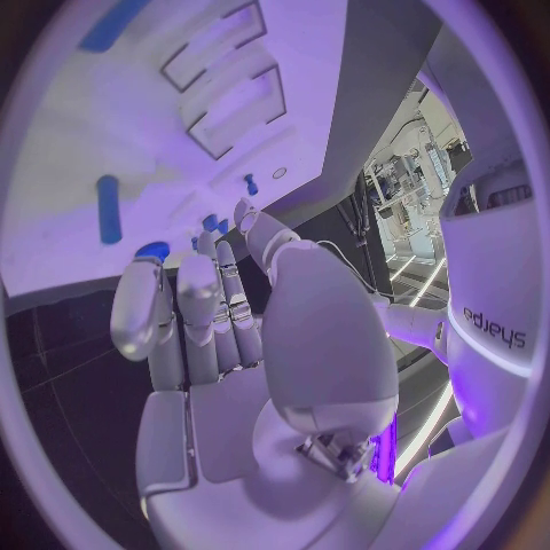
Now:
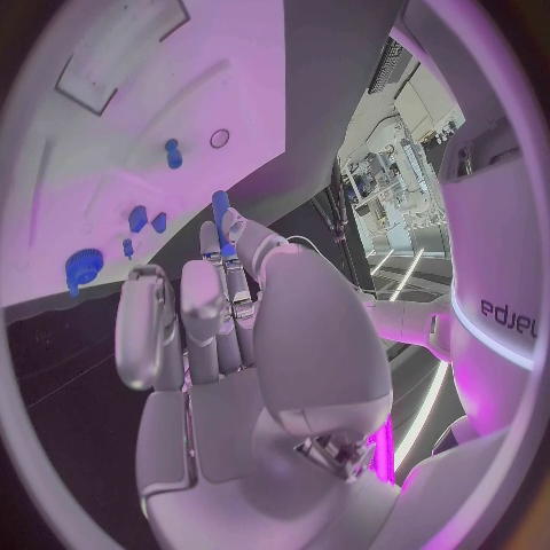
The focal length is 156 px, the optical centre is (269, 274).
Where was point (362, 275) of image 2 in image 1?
[381, 279]
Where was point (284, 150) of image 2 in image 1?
[320, 174]
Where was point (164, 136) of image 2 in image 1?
[245, 172]
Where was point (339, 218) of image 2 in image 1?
[362, 224]
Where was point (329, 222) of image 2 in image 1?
[352, 227]
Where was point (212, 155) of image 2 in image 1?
[272, 183]
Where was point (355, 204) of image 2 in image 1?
[378, 206]
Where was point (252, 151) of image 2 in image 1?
[297, 178]
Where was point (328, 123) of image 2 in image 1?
[356, 153]
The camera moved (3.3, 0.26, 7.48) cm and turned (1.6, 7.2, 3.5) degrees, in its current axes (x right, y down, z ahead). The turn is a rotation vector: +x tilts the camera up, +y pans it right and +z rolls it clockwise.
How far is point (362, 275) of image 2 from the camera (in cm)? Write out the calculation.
In image 1: (381, 279)
Lens distortion: too large to triangulate
Depth ~ 120.3 cm
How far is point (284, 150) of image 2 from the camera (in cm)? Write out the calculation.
In image 1: (320, 174)
Lens distortion: too large to triangulate
Depth ~ 22.7 cm
